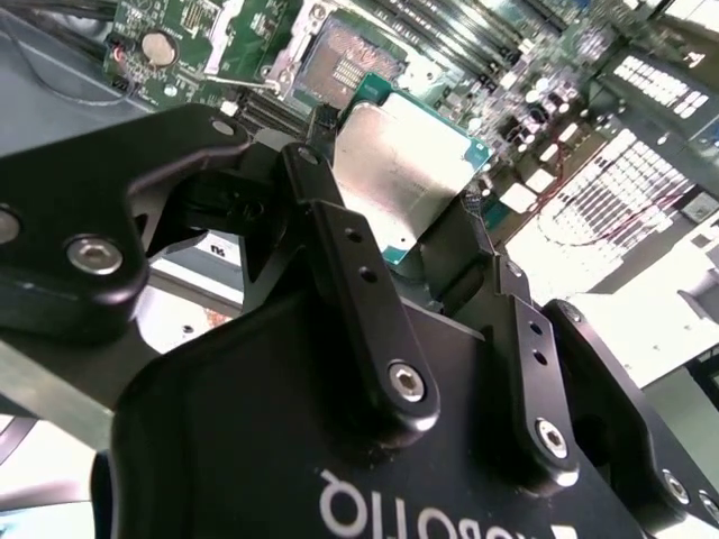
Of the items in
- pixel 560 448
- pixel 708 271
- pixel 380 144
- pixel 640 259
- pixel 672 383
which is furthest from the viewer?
pixel 672 383

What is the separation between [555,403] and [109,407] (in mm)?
76

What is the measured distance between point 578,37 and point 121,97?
0.302m

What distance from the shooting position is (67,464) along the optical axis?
34.1 cm

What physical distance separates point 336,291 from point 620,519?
6.8cm

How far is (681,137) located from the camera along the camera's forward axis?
0.731 ft

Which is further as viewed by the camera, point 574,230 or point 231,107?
point 574,230

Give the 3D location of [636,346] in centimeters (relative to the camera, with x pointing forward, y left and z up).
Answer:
(50.8, -32.1, -9.0)

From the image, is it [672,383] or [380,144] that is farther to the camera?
[672,383]

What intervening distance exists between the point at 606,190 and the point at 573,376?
299 millimetres

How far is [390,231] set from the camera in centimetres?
15.9

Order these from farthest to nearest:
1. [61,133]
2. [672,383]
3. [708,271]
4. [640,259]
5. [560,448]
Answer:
1. [672,383]
2. [708,271]
3. [61,133]
4. [640,259]
5. [560,448]

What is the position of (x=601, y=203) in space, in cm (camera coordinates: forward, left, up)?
(36.6, -20.2, 5.3)

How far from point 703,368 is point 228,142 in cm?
180.5

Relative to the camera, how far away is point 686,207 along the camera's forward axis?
0.210m

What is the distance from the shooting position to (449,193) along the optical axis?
151 mm

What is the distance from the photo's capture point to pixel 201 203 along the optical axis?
0.105 metres

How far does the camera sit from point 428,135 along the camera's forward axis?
0.470 ft

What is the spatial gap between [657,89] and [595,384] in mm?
216

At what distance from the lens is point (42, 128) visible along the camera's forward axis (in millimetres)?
267

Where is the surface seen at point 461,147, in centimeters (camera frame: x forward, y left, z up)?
(14.7, -3.4, 4.0)

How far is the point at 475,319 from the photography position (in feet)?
0.380

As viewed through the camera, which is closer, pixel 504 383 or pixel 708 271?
pixel 504 383
